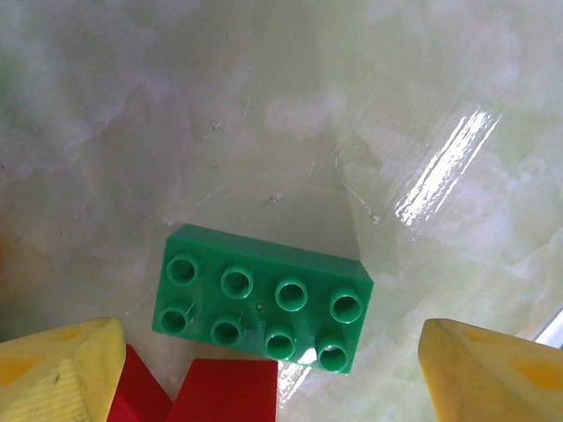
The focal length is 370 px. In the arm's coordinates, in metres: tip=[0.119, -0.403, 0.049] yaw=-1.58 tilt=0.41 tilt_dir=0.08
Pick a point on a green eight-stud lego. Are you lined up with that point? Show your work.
Green eight-stud lego: at (262, 297)
Going straight down, the gripper lands at: (273, 291)
Error right in the picture ≈ -0.004 m
Error up in the picture ≈ -0.002 m
Picture right, in the arm's axes = (cos(yaw), sin(yaw)) = (cos(-1.58), sin(-1.58)) = (-0.009, -1.000)
Picture up, in the arm's axes = (-sin(yaw), cos(yaw)) = (1.000, -0.009)
Move = error right × picture right + error up × picture up = -0.004 × (-0.009, -1.000) + (-0.002) × (1.000, -0.009) = (-0.002, 0.004) m
Target = tip + move = (0.119, -0.403) + (-0.002, 0.004) = (0.117, -0.399) m
Length of the move = √((-0.002)² + 0.004²) = 0.004 m
Lined up (within 0.02 m)? 0.004 < 0.02, so yes
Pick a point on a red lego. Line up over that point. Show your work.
Red lego: at (230, 390)
Going straight down, the gripper lands at: (273, 291)
Error right in the picture ≈ -0.014 m
Error up in the picture ≈ -0.034 m
Picture right, in the arm's axes = (cos(yaw), sin(yaw)) = (cos(-1.58), sin(-1.58)) = (-0.009, -1.000)
Picture up, in the arm's axes = (-sin(yaw), cos(yaw)) = (1.000, -0.009)
Move = error right × picture right + error up × picture up = -0.014 × (-0.009, -1.000) + (-0.034) × (1.000, -0.009) = (-0.034, 0.014) m
Target = tip + move = (0.119, -0.403) + (-0.034, 0.014) = (0.085, -0.389) m
Length of the move = √((-0.034)² + 0.014²) = 0.037 m
Lined up to begin with (within 0.02 m)? 0.037 ≥ 0.02, so no
